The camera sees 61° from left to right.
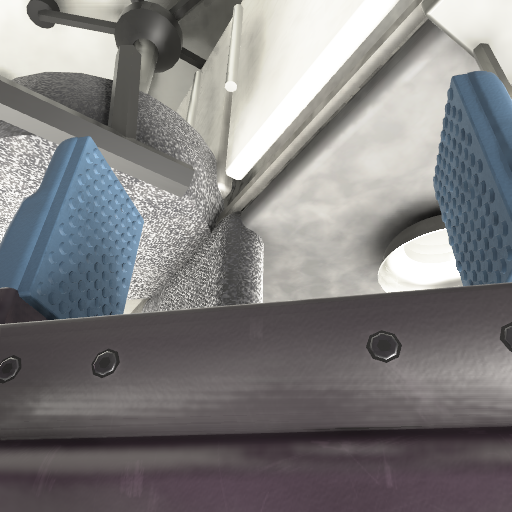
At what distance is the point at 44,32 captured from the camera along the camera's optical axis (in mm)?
1329

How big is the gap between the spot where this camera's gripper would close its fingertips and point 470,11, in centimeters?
39.6

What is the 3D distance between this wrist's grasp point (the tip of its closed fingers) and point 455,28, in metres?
0.397

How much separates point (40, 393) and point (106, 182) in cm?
7.3

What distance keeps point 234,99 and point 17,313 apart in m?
0.834

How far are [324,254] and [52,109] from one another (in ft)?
1.554

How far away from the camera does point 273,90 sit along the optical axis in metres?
0.689

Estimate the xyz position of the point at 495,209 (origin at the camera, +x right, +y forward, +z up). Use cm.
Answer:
(4.7, 8.5, 0.9)

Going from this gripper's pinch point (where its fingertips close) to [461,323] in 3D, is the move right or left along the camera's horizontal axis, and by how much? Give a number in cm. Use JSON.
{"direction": "right", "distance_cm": 2.5}

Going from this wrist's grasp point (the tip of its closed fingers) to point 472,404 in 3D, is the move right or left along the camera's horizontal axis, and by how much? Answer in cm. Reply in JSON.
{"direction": "right", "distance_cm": 2.3}

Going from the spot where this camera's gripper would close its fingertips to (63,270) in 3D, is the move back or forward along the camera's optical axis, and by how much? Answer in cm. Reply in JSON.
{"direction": "back", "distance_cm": 2.6}

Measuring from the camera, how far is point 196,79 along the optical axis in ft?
3.354

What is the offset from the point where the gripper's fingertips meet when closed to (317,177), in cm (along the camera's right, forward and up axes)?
(8.3, 49.1, 8.4)

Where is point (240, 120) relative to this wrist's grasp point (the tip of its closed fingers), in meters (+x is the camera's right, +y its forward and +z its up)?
(-0.032, 0.653, 0.215)

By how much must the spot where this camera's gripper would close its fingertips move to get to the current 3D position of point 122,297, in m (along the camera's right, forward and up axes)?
(-0.044, 0.002, -0.041)

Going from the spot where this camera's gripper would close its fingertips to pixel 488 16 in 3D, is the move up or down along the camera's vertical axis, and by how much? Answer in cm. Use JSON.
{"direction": "up", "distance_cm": 19.8}

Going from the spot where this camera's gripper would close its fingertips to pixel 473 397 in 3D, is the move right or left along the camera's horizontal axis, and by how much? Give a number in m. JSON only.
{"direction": "right", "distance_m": 0.024}

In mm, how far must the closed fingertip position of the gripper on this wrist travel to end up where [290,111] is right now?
554

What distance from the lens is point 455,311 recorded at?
63mm

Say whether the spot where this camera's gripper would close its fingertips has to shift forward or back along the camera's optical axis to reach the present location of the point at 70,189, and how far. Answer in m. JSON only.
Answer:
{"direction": "back", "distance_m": 0.018}
